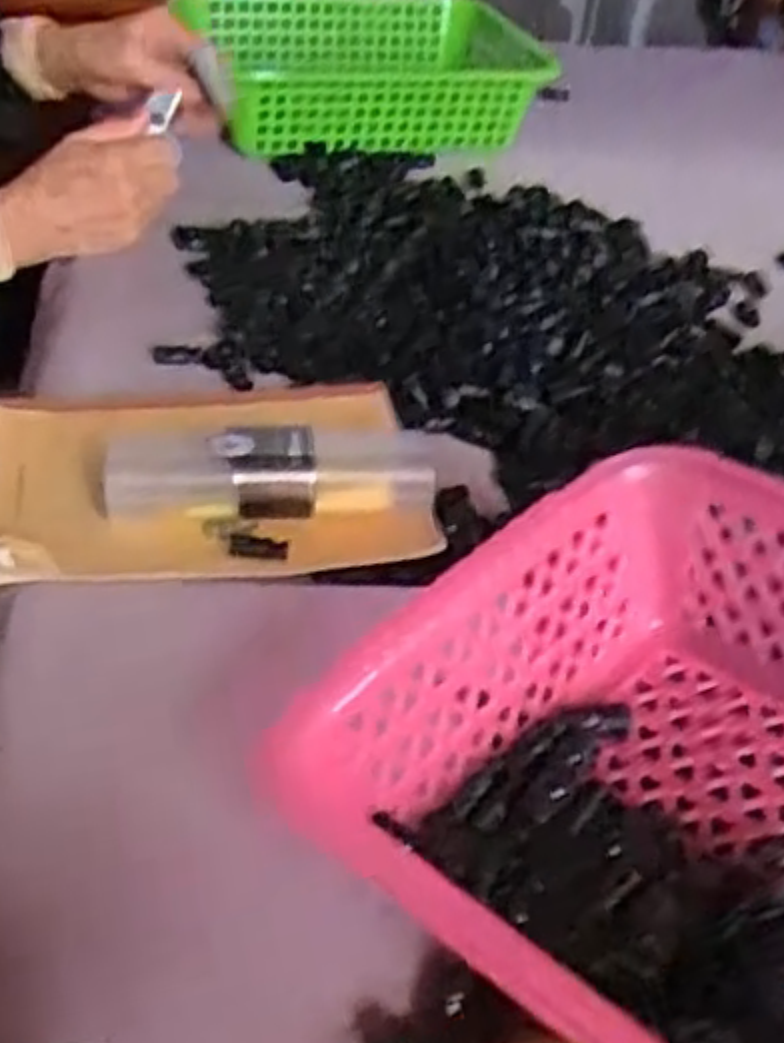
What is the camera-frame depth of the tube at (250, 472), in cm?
57.2
